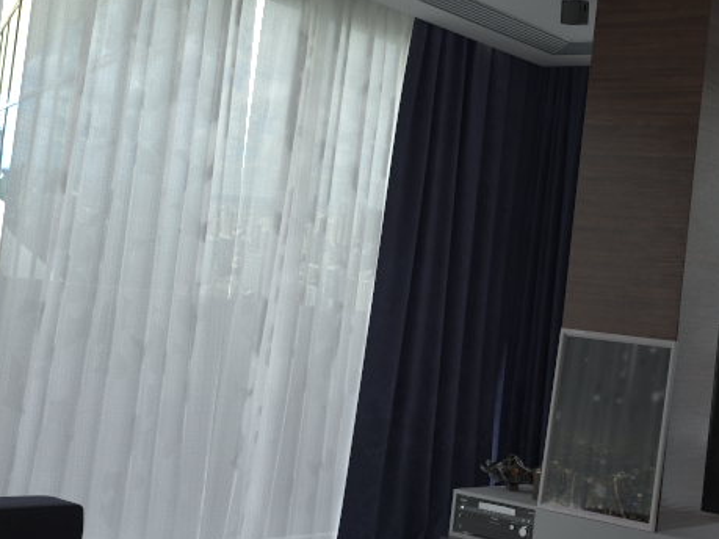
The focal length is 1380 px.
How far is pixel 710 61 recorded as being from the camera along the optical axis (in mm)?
5145

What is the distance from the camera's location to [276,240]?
5766 millimetres

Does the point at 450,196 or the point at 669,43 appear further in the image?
the point at 450,196

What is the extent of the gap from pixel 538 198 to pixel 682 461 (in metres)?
2.27

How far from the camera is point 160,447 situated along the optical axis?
5.48 metres

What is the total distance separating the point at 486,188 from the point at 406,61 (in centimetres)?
91

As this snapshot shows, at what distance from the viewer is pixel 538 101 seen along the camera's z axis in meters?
7.25

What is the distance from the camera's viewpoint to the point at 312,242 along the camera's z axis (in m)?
6.06

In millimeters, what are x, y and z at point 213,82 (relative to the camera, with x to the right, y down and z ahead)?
(-572, -739, 5472)

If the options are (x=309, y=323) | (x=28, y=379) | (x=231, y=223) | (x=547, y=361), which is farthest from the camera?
(x=547, y=361)

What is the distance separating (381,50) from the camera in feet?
20.6

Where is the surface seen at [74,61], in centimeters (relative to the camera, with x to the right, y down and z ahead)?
(-100, -73, 493)

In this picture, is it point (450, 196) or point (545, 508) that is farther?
point (450, 196)

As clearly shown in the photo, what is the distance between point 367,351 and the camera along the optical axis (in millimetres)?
6352

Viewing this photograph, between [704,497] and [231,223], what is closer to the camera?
[704,497]

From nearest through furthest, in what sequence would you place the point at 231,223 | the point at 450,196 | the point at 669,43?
the point at 669,43 → the point at 231,223 → the point at 450,196

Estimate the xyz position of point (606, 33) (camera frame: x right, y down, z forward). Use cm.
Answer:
(98, -93, 539)

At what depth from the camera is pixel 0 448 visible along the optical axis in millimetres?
4871

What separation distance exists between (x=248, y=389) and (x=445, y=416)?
4.62 ft

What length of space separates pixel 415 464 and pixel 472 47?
6.75 feet

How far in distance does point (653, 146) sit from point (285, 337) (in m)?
1.77

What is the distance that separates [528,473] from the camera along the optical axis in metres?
5.79

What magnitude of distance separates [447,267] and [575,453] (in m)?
1.63
